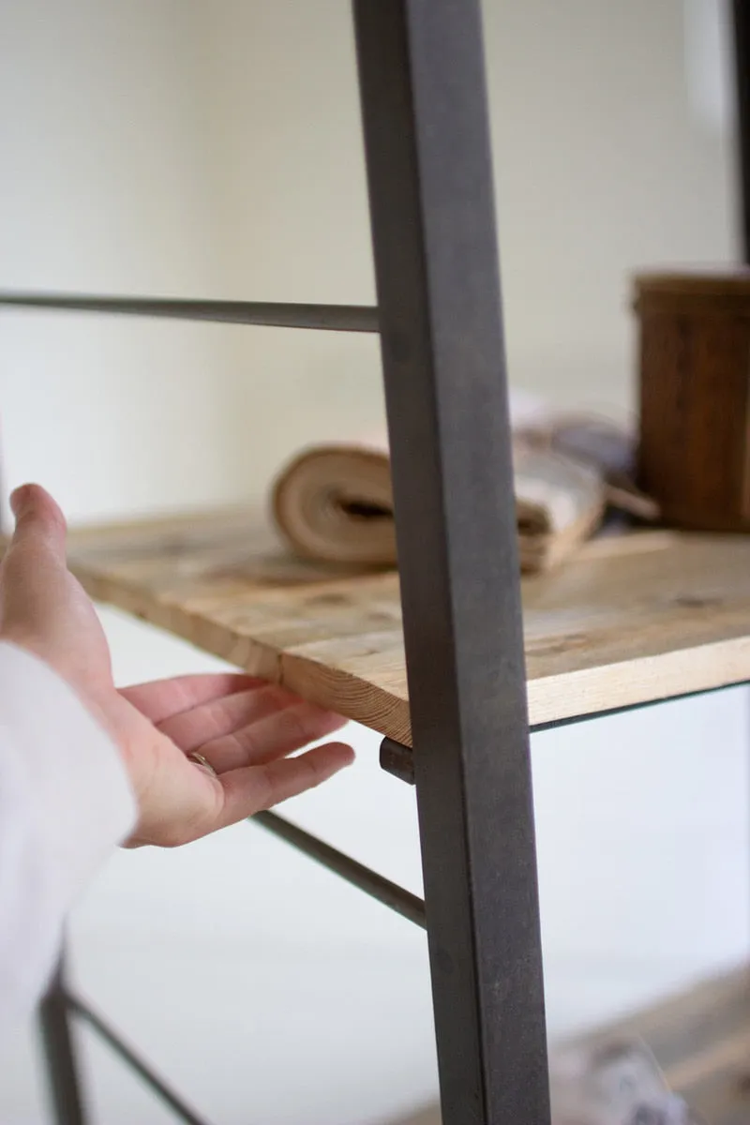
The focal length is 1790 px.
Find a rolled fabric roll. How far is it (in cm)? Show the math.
Position in the image: (362, 504)
Endpoints: (272, 504), (603, 504)
Apparent size = 603 - 272 = 331 px
Actual size ≈ 19.0 cm
Depth = focal length · actual size / apparent size = 1790 · 19.0 / 331 = 102.7 cm
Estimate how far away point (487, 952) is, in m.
0.706
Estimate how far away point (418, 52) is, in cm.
65.0
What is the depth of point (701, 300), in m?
1.039
